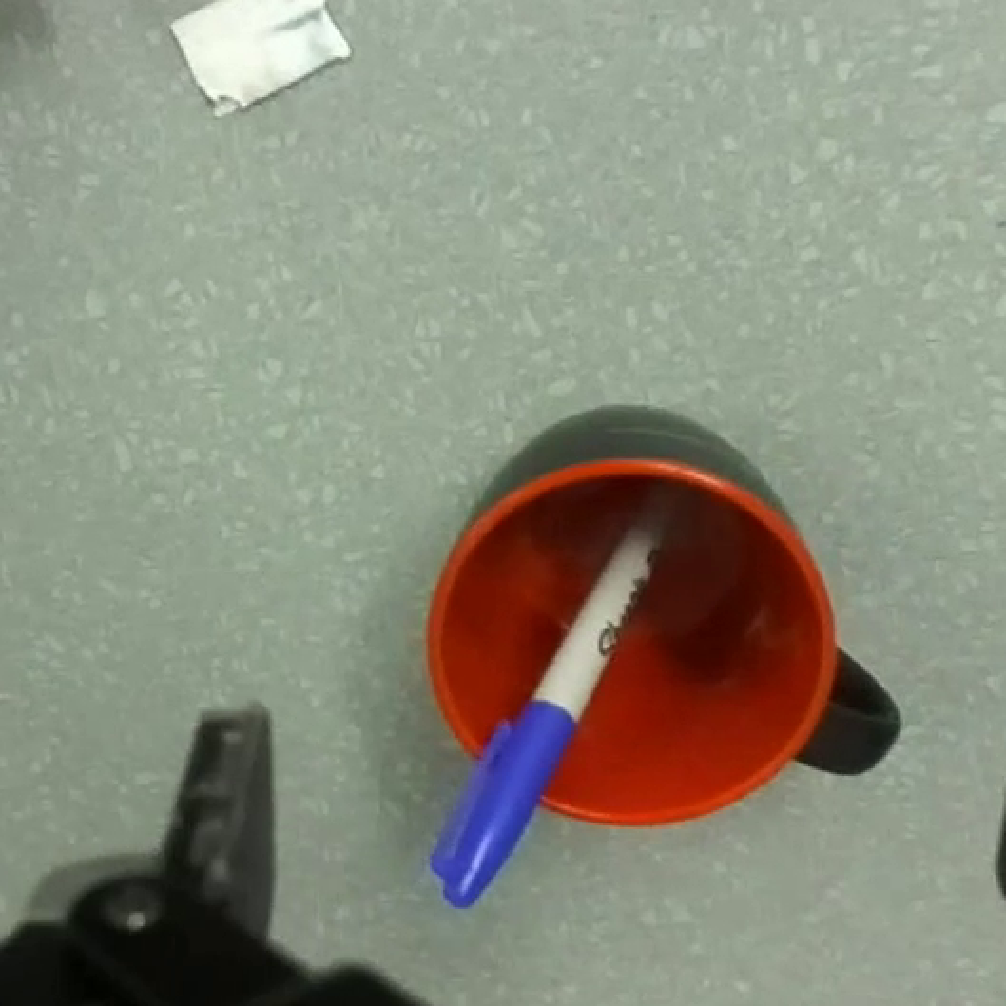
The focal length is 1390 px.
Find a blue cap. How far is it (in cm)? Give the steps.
Location: (522, 754)
Edges: (448, 900), (549, 704)
Apparent span = sqrt((549 - 448)^2 + (900 - 704)^2) = 220 px
True span ≈ 5.0 cm
Depth = focal length * true span / apparent span = 1390 * 5.0 / 220 = 31.6 cm
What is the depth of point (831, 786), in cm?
40.9
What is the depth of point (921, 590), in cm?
38.2
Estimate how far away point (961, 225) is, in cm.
34.5
